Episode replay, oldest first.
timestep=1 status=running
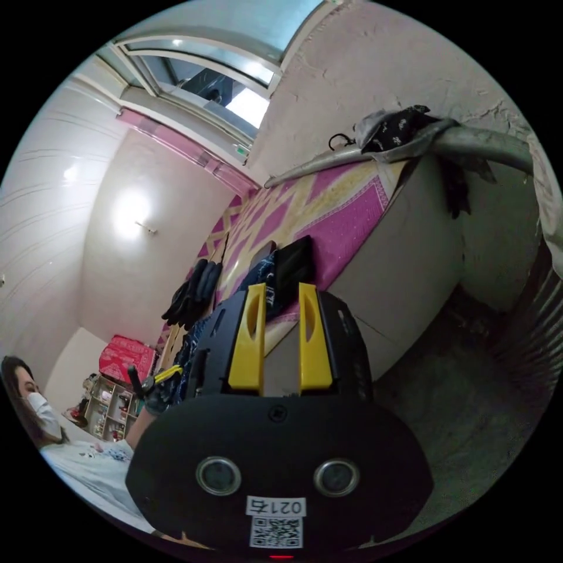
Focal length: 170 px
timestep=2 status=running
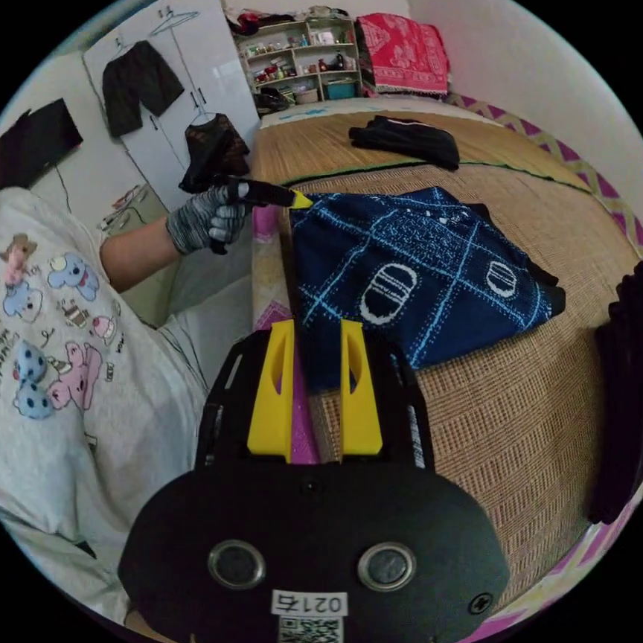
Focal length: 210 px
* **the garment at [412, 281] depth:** 0.26 meters
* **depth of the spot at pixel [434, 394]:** 0.21 meters
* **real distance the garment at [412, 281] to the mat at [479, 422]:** 0.19 meters
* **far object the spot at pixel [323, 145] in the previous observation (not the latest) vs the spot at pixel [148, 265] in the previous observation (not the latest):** the spot at pixel [148, 265] in the previous observation (not the latest)
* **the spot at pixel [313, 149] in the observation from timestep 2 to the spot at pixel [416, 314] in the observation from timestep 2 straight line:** 0.67 meters
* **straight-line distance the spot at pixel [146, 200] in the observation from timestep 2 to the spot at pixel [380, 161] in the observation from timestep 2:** 2.19 meters
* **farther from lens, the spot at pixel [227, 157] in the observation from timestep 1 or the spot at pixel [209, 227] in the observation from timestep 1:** the spot at pixel [209, 227] in the observation from timestep 1
